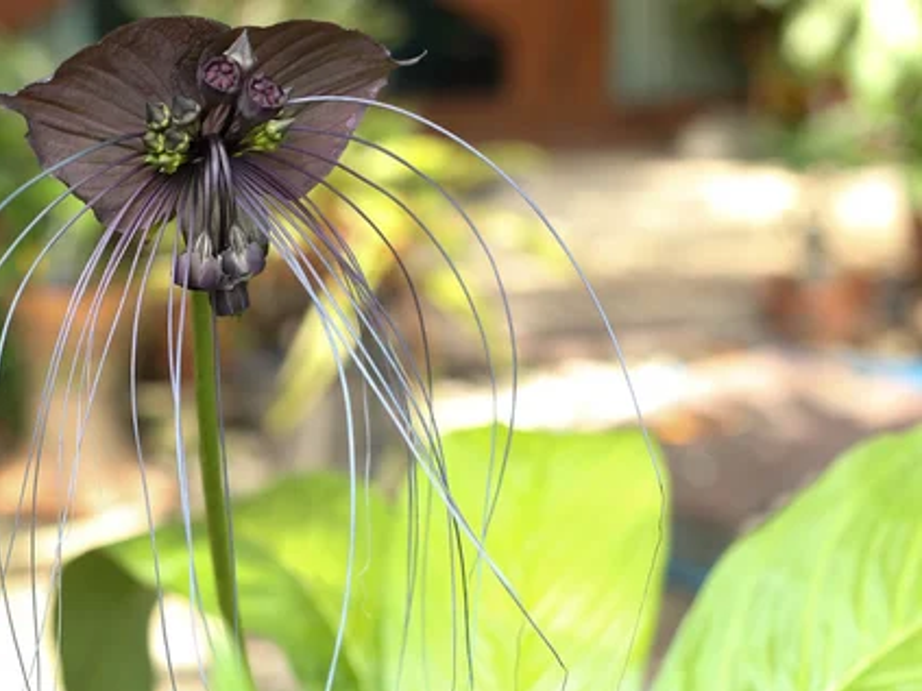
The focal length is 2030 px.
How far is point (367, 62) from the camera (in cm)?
89.9
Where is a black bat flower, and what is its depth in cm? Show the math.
Location: (214, 227)
Opposite edges: (129, 25), (469, 679)
Span in pixels = √((469 − 129)² + (679 − 25)²) = 737 px
Real span ≈ 33.1 cm
Depth = focal length × real span / span in pixels = 2030 × 33.1 / 737 = 91.2 cm
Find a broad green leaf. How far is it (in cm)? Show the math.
Location: (267, 602)
Opposite edges: (62, 655), (375, 554)
Span in pixels = √((375 − 62)² + (655 − 554)²) = 329 px
Real span ≈ 21.6 cm
Depth = focal length × real span / span in pixels = 2030 × 21.6 / 329 = 133.3 cm
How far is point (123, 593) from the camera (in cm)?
133.4
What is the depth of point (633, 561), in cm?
123.1
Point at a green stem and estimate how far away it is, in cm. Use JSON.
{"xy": [223, 515], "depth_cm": 96.6}
